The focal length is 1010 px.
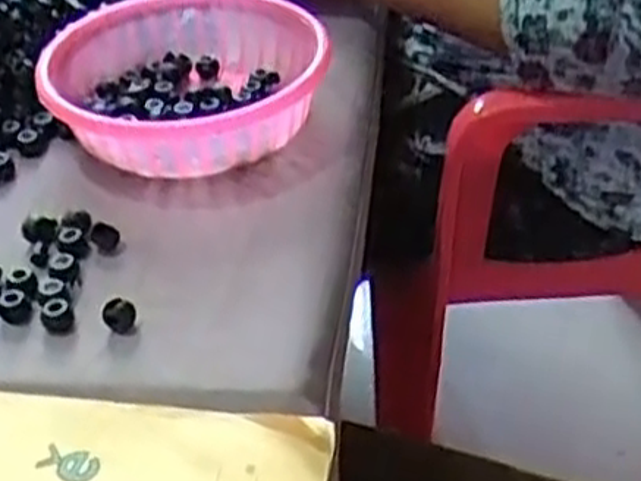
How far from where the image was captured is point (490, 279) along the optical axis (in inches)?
33.16

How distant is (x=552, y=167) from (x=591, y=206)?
0.045 metres

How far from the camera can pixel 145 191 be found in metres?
0.591

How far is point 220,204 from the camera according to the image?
1.887ft

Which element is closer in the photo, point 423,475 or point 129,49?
point 129,49

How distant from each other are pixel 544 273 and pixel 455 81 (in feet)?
0.581

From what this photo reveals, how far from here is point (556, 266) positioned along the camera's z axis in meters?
0.834

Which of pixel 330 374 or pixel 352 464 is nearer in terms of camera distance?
pixel 330 374

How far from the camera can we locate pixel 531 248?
0.817 meters

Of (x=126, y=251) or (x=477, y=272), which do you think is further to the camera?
(x=477, y=272)

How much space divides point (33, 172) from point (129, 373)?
7.60 inches

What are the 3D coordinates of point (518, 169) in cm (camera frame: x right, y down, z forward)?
(15.5, -5.6, 78.9)

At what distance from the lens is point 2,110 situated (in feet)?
2.117

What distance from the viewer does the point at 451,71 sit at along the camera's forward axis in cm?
82.1

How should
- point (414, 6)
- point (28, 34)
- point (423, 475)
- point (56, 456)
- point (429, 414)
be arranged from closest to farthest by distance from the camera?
point (56, 456)
point (28, 34)
point (414, 6)
point (423, 475)
point (429, 414)

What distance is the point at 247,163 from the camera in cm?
59.5

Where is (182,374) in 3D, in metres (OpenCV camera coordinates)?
(-0.063, 0.062, 0.468)

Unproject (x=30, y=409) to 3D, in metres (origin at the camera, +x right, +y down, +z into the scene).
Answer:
(-0.131, 0.077, 0.462)

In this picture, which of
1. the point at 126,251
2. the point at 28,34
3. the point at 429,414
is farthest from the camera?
the point at 429,414

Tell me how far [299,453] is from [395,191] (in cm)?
39.2

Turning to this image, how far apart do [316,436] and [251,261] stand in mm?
124

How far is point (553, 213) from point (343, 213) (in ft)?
0.944

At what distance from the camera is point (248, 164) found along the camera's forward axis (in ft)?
1.956
